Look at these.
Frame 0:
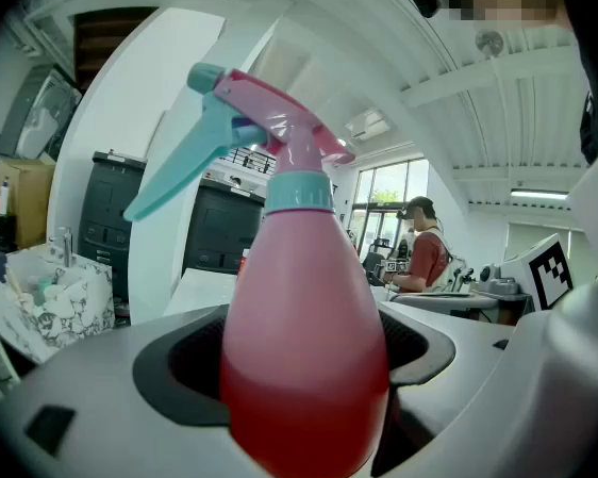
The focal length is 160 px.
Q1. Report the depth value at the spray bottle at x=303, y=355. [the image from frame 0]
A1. 0.05 m

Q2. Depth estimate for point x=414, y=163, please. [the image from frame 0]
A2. 4.44 m

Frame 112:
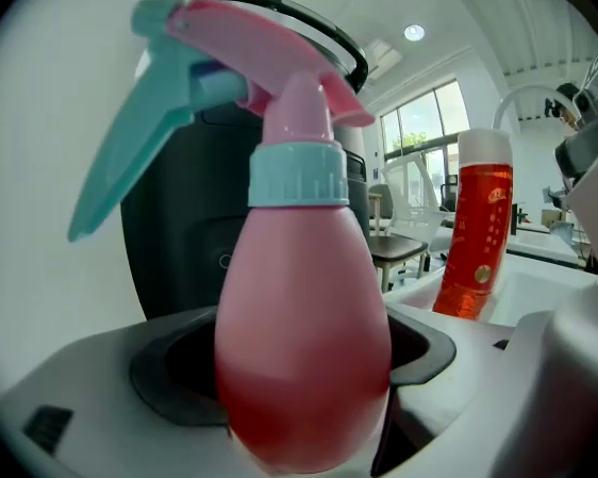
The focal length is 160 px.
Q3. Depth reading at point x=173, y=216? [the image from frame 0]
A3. 0.57 m

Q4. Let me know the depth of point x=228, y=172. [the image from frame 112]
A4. 0.20 m

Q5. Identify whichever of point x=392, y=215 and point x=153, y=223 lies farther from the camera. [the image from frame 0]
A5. Point x=392, y=215

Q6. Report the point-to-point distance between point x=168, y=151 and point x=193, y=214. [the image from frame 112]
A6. 0.09 m

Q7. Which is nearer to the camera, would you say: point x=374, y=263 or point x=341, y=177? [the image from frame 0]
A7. Point x=374, y=263

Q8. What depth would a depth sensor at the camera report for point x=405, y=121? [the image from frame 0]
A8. 1.38 m

